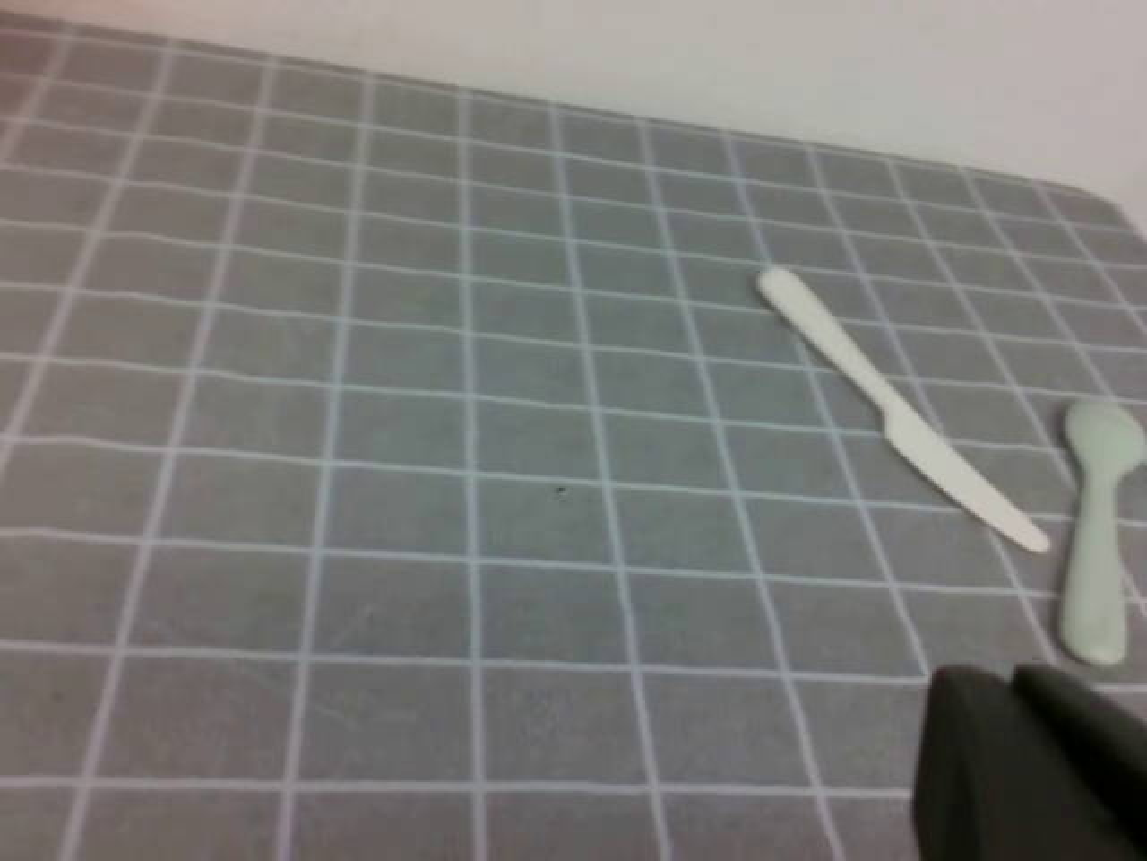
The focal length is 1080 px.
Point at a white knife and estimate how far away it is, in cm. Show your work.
Location: (895, 408)
Edge pixels: (760, 273), (1023, 547)
Size in the image = sqrt((1023 - 760)^2 + (547 - 273)^2) = 380 px
Physical size: about 17.4 cm
Depth = focal length * physical size / size in the image = 1080 * 17.4 / 380 = 49.5 cm
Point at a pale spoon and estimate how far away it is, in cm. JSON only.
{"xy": [1095, 539], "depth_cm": 45.0}
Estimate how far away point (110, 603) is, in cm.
31.9
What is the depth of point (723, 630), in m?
0.37
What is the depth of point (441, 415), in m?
0.41
